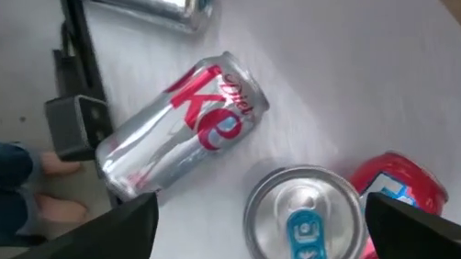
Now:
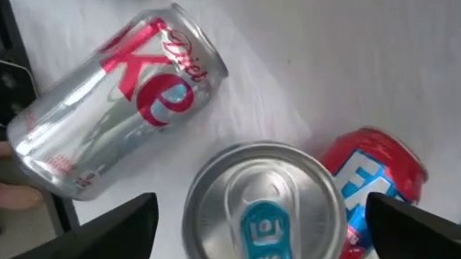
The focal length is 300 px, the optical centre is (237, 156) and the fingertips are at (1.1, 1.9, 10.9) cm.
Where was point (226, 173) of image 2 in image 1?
[275, 189]
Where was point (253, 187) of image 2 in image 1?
[296, 199]
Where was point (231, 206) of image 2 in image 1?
[279, 213]
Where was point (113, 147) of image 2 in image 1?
[175, 167]
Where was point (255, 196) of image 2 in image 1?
[297, 205]
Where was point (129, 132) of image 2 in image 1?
[188, 155]
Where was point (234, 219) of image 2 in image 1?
[281, 223]
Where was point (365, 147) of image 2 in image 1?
[389, 169]
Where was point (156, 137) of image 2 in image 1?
[209, 159]
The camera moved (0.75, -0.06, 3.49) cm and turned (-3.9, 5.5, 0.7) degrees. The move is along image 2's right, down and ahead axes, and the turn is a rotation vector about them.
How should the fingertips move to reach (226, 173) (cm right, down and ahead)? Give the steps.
Match in image 1: (275, 189)
Lens distortion: small
Corrected for the turn = (275, 189) rotated by (3.9, -5.5, -0.7) degrees = (246, 168)
Disparity in x = 246 - 226 = 20 px
Pixels from centre = 246 - 237 = 9 px
Depth = (focal length · move right - pixels from centre · move ahead) / disparity = (300 · 0.75 - 9 · 3.49) / 20 = (225 - 31.41) / 20 = 193.59 / 20 = 9.7 cm
Right of the camera = (x - centre x) · depth / focal length = (226 - 237) · 9.7 / 300 = -0.4 cm
Down from the camera = (y - centre y) · depth / focal length = (173 - 156) · 9.7 / 300 = 0.5 cm
Offset = (right, down, depth) - fingertips = (-0.4, 0.5, 9.7) - (1.1, 1.9, 10.9) = (-1.5, -1.4, -1.2) cm
Between the fingers? maybe
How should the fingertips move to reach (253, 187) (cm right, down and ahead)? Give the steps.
Match in image 1: (296, 199)
Lens distortion: small
Corrected for the turn = (296, 199) rotated by (3.9, -5.5, -0.7) degrees = (267, 177)
Disparity in x = 267 - 253 = 14 px
Pixels from centre = 267 - 237 = 30 px
Depth = (focal length · move right - pixels from centre · move ahead) / disparity = (300 · 0.75 - 30 · 3.49) / 14 = (225 - 104.7) / 14 = 120.3 / 14 = 8.6 cm
Right of the camera = (x - centre x) · depth / focal length = (253 - 237) · 8.6 / 300 = 0.5 cm
Down from the camera = (y - centre y) · depth / focal length = (187 - 156) · 8.6 / 300 = 0.9 cm
Offset = (right, down, depth) - fingertips = (0.5, 0.9, 8.6) - (1.1, 1.9, 10.9) = (-0.6, -1.0, -2.3) cm
Between the fingers? maybe
